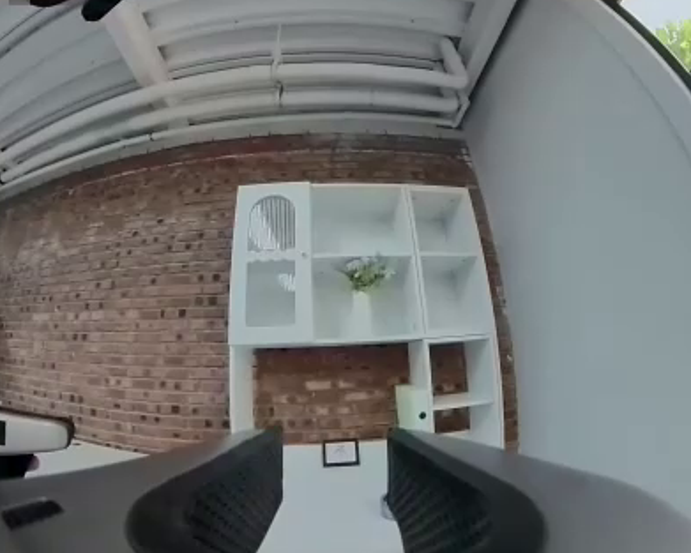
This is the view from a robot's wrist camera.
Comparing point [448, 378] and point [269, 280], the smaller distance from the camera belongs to point [269, 280].
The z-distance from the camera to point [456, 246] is 1236 mm.
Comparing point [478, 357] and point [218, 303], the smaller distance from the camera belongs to point [478, 357].
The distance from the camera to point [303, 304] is 929 mm.
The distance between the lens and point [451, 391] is 1185 mm.
